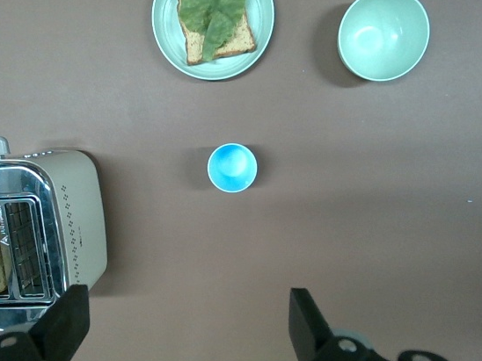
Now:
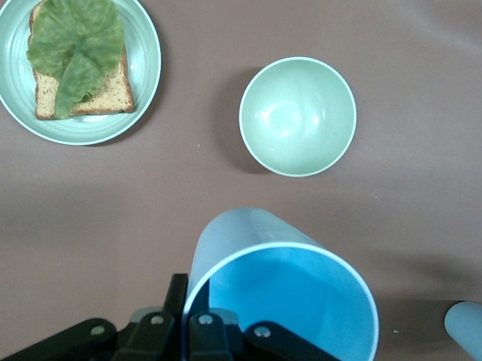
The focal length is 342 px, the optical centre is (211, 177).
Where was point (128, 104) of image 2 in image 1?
[252, 44]
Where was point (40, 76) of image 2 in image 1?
[187, 33]
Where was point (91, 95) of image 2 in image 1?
[227, 41]
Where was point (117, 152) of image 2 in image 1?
[243, 83]
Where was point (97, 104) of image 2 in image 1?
[229, 48]
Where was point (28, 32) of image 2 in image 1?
[175, 2]
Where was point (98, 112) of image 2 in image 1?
[230, 54]
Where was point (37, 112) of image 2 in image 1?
[188, 59]
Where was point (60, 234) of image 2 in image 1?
[207, 149]
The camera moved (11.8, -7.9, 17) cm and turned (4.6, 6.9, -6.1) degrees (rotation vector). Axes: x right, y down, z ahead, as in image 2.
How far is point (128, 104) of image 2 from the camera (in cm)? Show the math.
In image 1: (252, 44)
Lens distortion: small
With the camera's turn undone = (252, 44) rotated by (-4.6, -6.9, 6.1) degrees = (222, 78)
Shift in x = 222 - 128 = 94 px
Pixels from centre = 222 - 211 = 11 px
Depth = (focal length * move right - pixels from centre * move ahead) / shift = (342 * 11.8 - 11 * 17) / 94 = (4035.6 - 187) / 94 = 3848.6 / 94 = 40.9 cm
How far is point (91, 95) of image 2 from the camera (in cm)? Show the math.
In image 1: (227, 41)
Lens distortion: small
With the camera's turn undone = (227, 41) rotated by (-4.6, -6.9, 6.1) degrees = (198, 72)
Shift in x = 198 - 91 = 107 px
Pixels from centre = 198 - 211 = -13 px
Depth = (focal length * move right - pixels from centre * move ahead) / shift = (342 * 11.8 - (-13) * 17) / 107 = (4035.6 - (-221)) / 107 = 4256.6 / 107 = 39.8 cm
